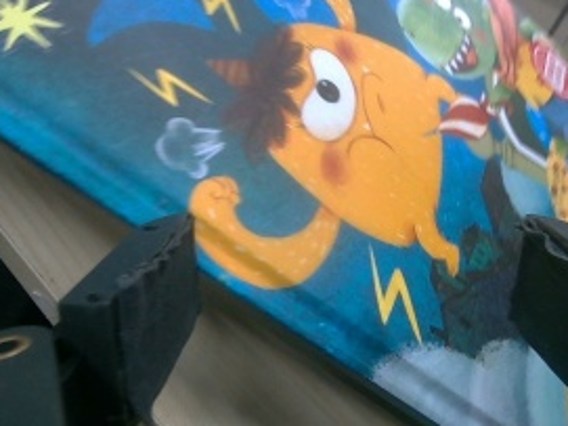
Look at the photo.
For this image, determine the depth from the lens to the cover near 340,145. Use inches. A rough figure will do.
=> Approximately 6 inches.
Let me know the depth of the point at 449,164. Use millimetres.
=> Approximately 161 millimetres.
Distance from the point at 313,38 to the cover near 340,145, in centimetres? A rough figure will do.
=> Approximately 4 centimetres.
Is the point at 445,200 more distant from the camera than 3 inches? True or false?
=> True.
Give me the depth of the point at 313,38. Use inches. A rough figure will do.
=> Approximately 6 inches.
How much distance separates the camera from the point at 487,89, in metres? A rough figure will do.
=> Approximately 0.19 metres.
